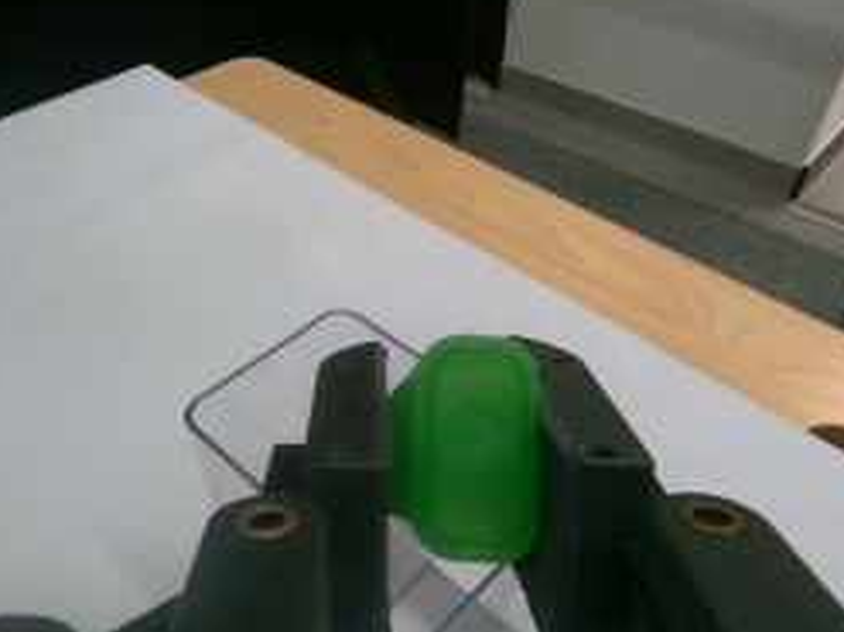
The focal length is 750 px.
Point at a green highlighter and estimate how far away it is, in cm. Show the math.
Location: (466, 397)
Endpoints: (464, 336), (464, 558)
Span in pixels = 558 - 336 = 222 px
Physical span ≈ 2.6 cm
Distance from the camera = focal length · physical span / span in pixels = 750 · 2.6 / 222 = 8.8 cm
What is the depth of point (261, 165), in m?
0.472
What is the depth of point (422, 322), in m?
0.366
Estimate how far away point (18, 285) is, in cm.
39.4
